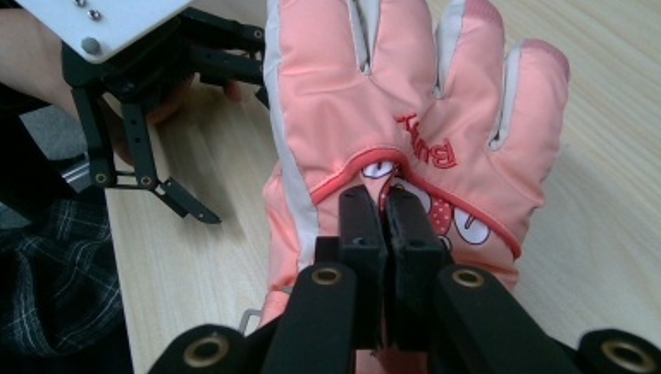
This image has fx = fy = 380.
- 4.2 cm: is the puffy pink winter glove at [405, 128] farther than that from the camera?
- yes
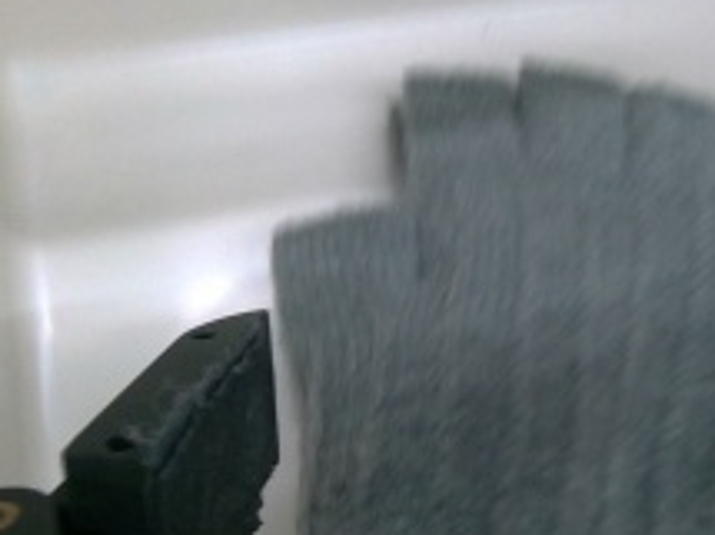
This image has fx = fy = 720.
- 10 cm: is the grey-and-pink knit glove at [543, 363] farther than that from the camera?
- yes
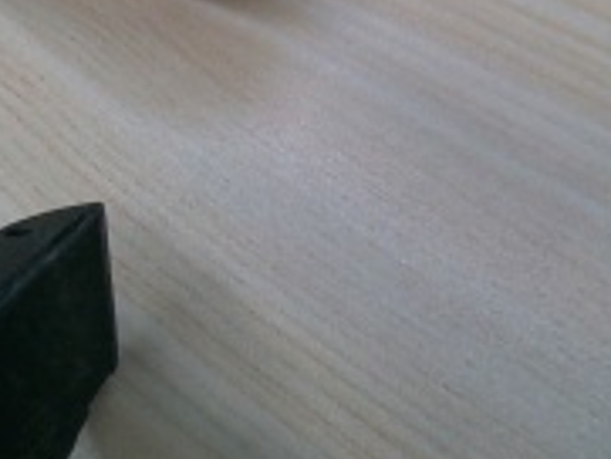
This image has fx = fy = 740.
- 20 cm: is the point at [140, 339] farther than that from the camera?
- no
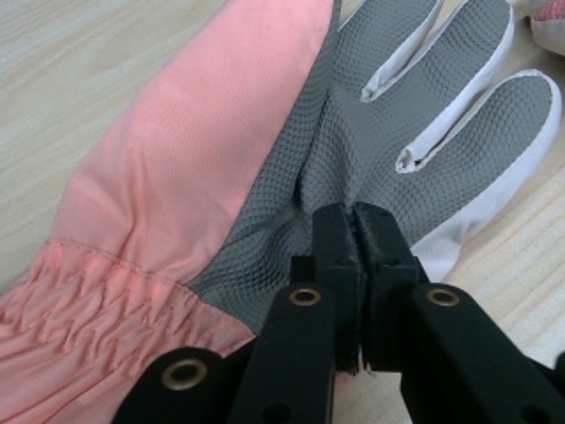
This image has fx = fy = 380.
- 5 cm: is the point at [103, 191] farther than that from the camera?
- yes
